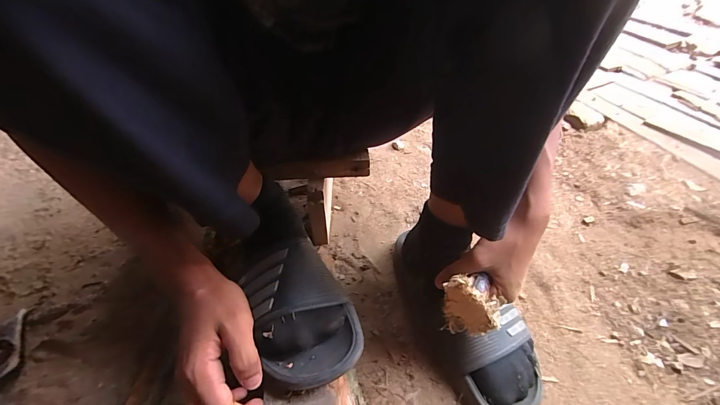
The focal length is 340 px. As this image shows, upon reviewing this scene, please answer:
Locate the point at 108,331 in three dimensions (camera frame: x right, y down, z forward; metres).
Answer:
(-0.317, 0.163, 0.441)

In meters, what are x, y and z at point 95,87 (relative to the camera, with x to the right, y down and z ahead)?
(-0.122, -0.053, 0.163)

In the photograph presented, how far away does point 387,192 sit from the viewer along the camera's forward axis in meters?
0.63

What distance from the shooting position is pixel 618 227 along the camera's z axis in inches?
24.38

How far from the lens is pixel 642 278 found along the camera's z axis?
0.53m

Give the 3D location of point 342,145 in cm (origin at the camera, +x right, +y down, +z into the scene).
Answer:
(-2.2, -7.6, 44.9)

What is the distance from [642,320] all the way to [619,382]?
0.13m

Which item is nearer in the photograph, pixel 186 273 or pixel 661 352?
pixel 186 273

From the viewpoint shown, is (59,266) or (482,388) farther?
(59,266)

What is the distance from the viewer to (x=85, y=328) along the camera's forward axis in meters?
0.45

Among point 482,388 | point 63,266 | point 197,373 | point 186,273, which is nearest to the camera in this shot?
point 197,373

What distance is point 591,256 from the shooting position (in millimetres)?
562

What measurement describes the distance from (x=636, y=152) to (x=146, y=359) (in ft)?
3.41

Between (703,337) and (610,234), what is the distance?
0.21m

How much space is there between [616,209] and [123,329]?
846 millimetres

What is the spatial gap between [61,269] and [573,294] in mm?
778

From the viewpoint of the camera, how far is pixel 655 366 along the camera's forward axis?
1.379ft

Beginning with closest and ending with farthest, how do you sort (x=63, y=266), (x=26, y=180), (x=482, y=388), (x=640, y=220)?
(x=482, y=388) → (x=63, y=266) → (x=640, y=220) → (x=26, y=180)

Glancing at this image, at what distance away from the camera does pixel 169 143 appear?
0.21 m

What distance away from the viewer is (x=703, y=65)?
4.006 feet

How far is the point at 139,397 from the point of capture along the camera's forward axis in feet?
1.18

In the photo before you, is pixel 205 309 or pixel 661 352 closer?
pixel 205 309

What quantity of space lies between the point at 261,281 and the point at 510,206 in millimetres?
237
